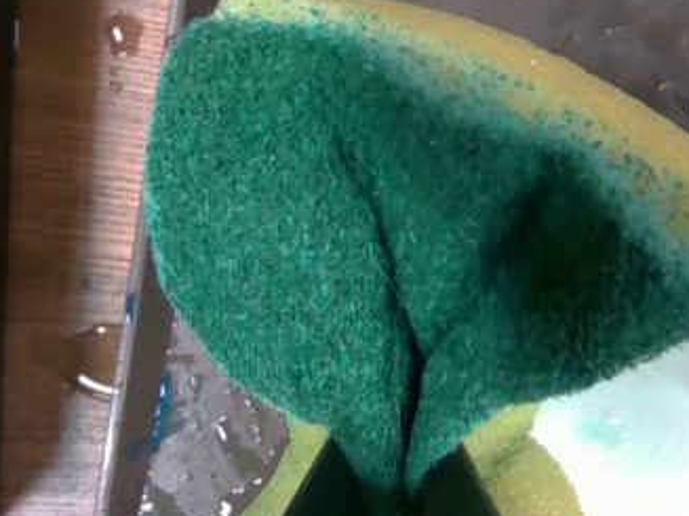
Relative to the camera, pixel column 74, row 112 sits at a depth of 0.215 m.
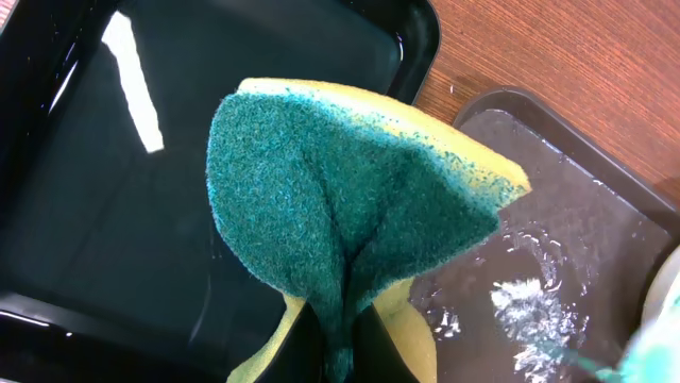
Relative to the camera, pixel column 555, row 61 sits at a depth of 0.269 m.
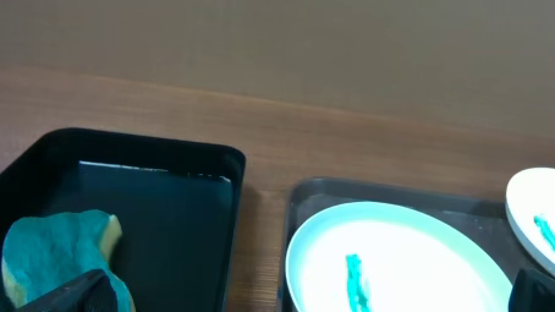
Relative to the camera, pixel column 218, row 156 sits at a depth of 0.400 m.
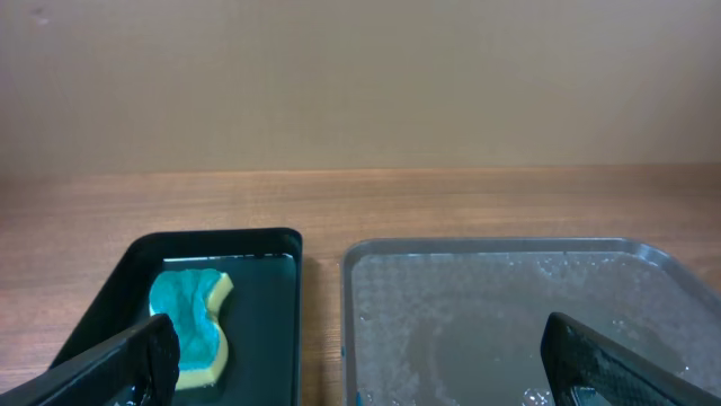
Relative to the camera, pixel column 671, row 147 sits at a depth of 0.697 m.
